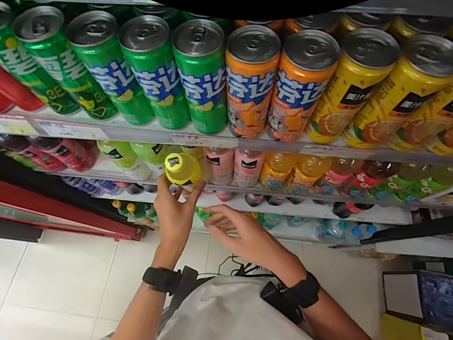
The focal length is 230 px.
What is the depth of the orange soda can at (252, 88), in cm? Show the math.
Edges: (257, 25), (243, 138)
Physical span ≈ 14.3 cm
Apparent span = √((257 − 243)² + (138 − 25)²) = 114 px
Distance from the camera = focal length × physical span ÷ apparent span = 230 × 14.3 ÷ 114 = 28.9 cm
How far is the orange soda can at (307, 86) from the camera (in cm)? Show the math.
Edges: (318, 30), (281, 141)
Physical span ≈ 14.4 cm
Apparent span = √((318 − 281)² + (141 − 30)²) = 117 px
Distance from the camera = focal length × physical span ÷ apparent span = 230 × 14.4 ÷ 117 = 28.3 cm
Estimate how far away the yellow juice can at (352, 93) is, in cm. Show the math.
Edges: (381, 30), (324, 144)
Physical span ≈ 15.9 cm
Apparent span = √((381 − 324)² + (144 − 30)²) = 127 px
Distance from the camera = focal length × physical span ÷ apparent span = 230 × 15.9 ÷ 127 = 28.8 cm
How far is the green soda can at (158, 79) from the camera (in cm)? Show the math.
Edges: (141, 15), (167, 129)
Physical span ≈ 15.3 cm
Apparent span = √((167 − 141)² + (129 − 15)²) = 117 px
Distance from the camera = focal length × physical span ÷ apparent span = 230 × 15.3 ÷ 117 = 30.1 cm
